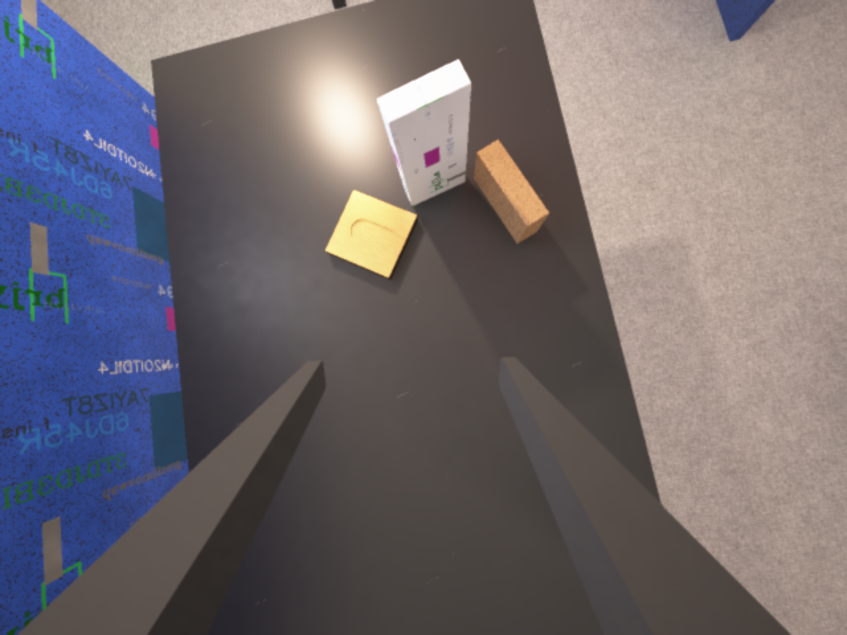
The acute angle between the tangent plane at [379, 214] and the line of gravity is 89°.
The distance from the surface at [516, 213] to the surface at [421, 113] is 17.0 cm.
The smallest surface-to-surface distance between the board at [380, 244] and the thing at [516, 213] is 10.3 cm.
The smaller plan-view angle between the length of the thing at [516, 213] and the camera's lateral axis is 59°.
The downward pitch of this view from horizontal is 82°.
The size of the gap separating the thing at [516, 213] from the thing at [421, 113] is 1.4 cm.
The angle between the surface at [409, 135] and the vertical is 0°.
